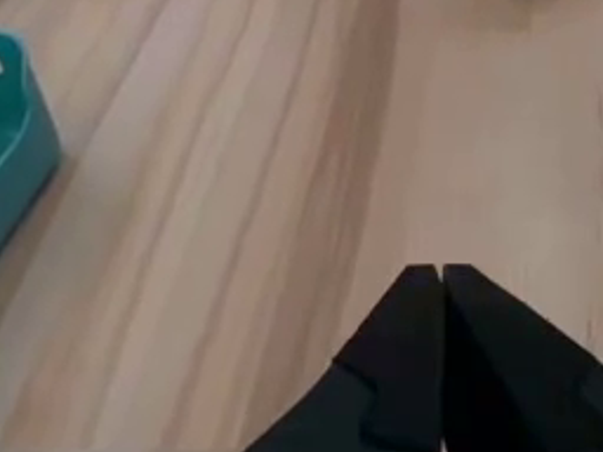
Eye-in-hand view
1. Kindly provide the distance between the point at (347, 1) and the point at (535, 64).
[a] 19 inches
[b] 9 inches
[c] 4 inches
c
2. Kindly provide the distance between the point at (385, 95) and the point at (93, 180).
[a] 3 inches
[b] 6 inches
b
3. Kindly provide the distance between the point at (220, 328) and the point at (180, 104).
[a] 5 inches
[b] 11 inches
a
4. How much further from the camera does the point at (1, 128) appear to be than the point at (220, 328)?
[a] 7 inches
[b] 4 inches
b
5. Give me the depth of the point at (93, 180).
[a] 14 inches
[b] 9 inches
a
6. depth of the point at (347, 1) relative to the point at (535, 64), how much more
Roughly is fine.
2 inches
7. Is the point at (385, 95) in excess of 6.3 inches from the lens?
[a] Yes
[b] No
a
